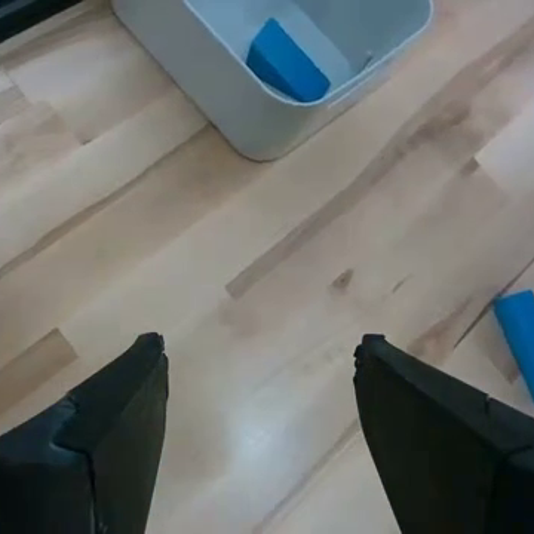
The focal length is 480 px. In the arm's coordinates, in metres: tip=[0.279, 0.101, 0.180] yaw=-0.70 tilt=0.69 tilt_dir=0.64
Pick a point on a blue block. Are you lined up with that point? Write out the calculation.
Blue block: pixel (522, 321)
Spot straight below the gripper: (179, 400)
Offset right in the picture ≈ 0.229 m
Offset up in the picture ≈ 0.051 m
Picture right, in the arm's axes = (cos(yaw), sin(yaw)) = (cos(-0.70), sin(-0.70)) = (0.765, -0.644)
Picture up, in the arm's axes = (-sin(yaw), cos(yaw)) = (0.644, 0.765)
Move = offset right × picture right + offset up × picture up = 0.229 × (0.765, -0.644) + 0.051 × (0.644, 0.765) = (0.208, -0.108) m
Target = tip + move = (0.279, 0.101) + (0.208, -0.108) = (0.487, -0.007) m
Distance to move = √(0.208² + (-0.108)²) = 0.234 m
Lined up (within 0.02 m)? 0.234 ≥ 0.02, so no
